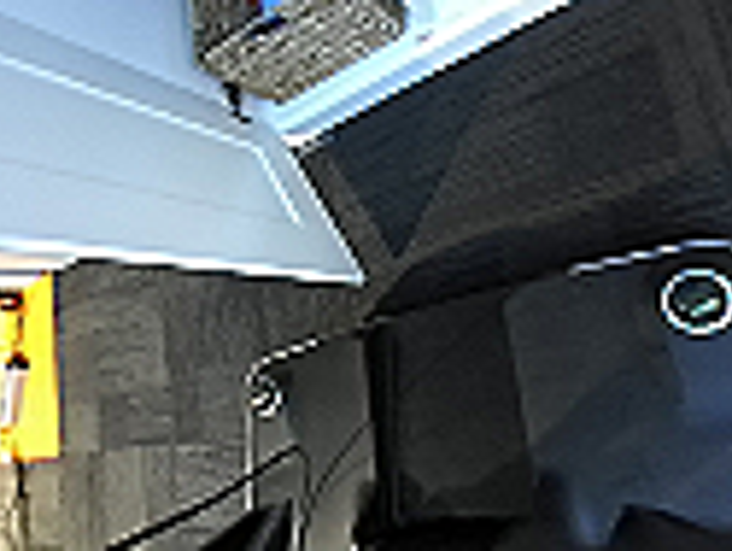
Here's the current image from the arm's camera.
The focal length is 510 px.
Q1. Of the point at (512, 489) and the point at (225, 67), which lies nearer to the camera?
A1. point at (512, 489)

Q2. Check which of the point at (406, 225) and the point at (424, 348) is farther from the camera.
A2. point at (406, 225)

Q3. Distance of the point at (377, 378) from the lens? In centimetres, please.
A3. 65.4

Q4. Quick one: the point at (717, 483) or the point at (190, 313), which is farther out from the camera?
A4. point at (190, 313)

